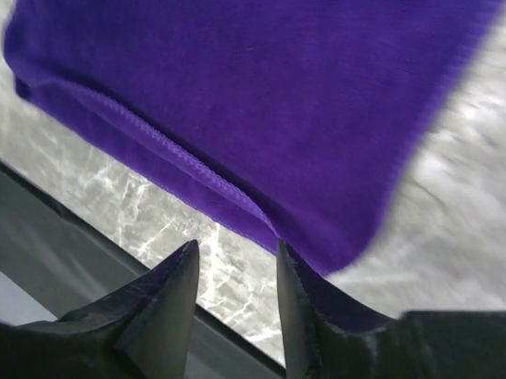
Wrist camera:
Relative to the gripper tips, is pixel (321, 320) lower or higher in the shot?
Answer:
lower
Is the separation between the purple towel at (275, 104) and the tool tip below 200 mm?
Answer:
yes
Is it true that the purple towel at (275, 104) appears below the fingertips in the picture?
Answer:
no
